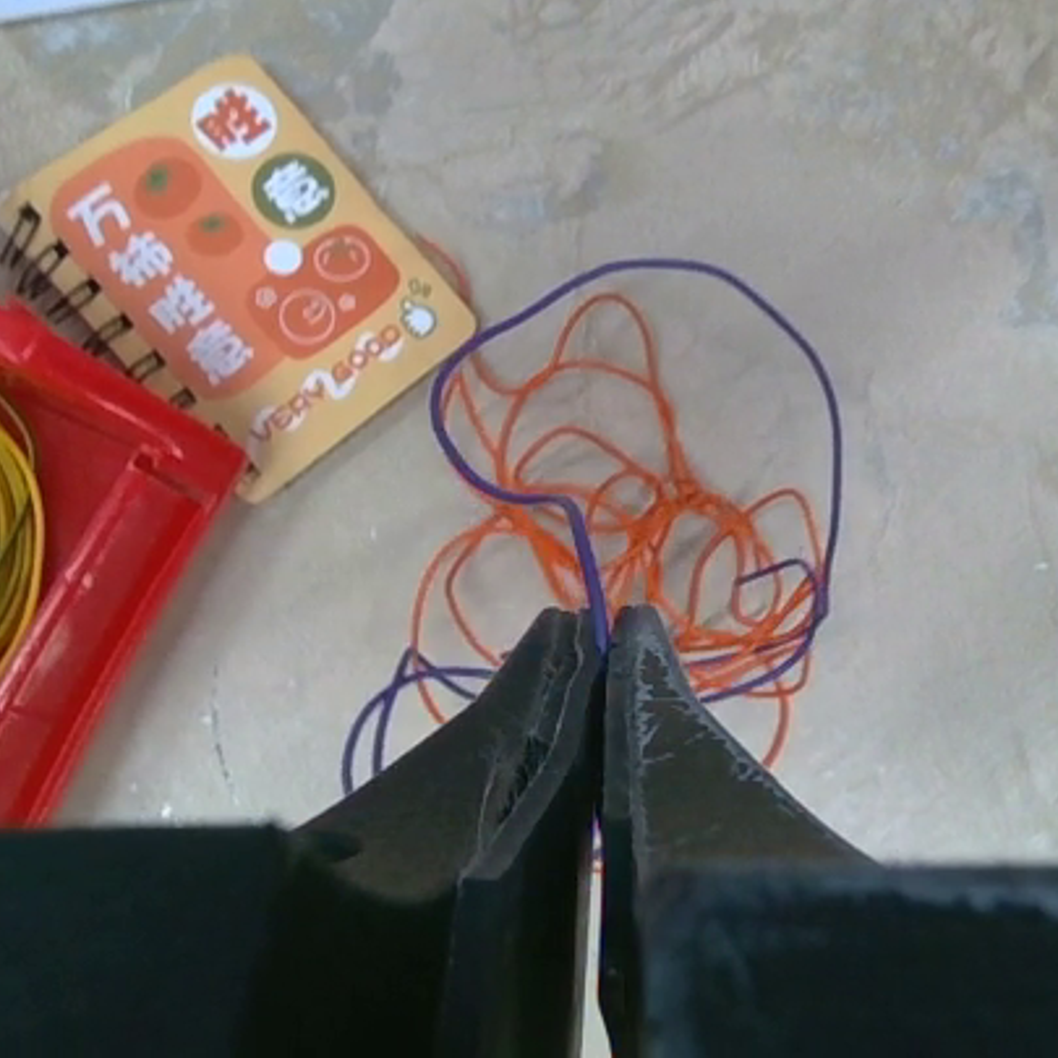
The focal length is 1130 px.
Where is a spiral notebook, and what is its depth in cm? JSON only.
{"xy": [205, 249], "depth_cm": 30.0}
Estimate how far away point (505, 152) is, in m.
0.335
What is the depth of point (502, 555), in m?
0.319
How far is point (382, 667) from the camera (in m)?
0.308
